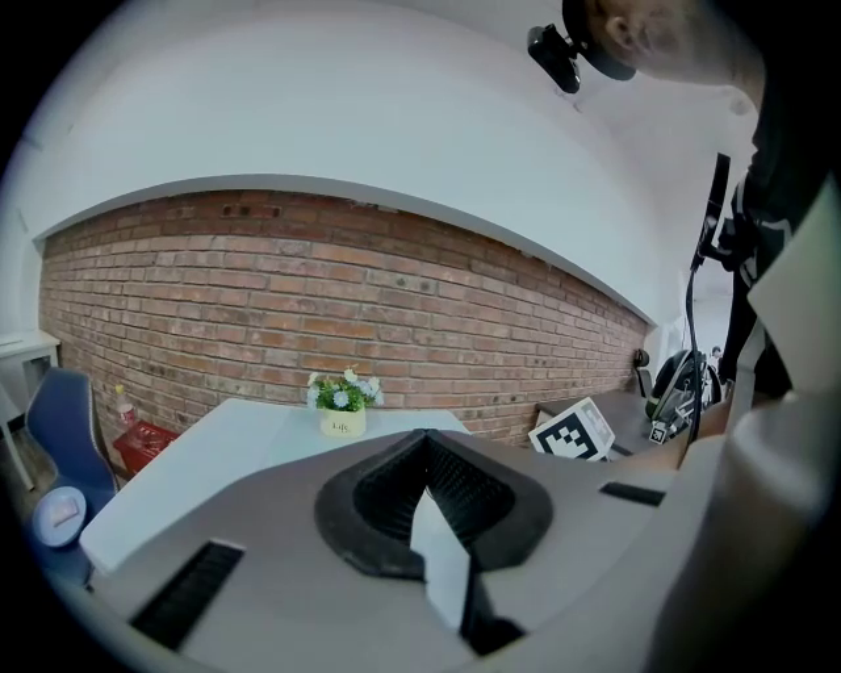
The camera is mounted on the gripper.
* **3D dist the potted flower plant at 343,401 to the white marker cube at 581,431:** 446mm
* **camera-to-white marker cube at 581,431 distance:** 165mm
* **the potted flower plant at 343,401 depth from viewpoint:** 435mm
